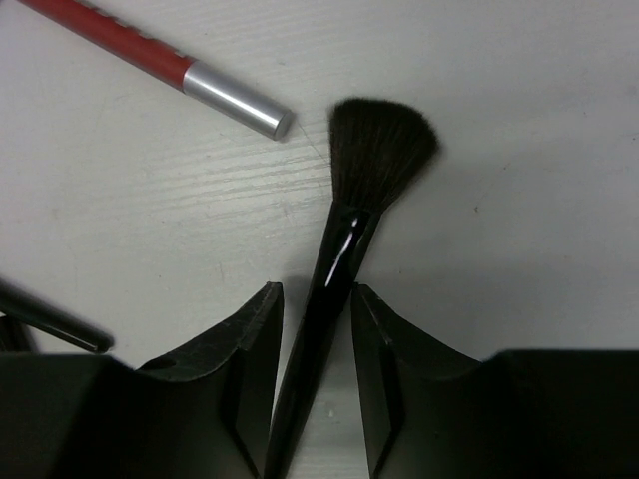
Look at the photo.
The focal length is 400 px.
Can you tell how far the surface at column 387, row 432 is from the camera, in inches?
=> 3.2
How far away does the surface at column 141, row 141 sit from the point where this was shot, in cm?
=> 16.0
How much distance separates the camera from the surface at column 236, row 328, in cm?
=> 9.8
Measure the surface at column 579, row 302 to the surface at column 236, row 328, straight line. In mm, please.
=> 125
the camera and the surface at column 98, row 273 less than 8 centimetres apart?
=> No
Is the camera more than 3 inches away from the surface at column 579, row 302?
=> Yes
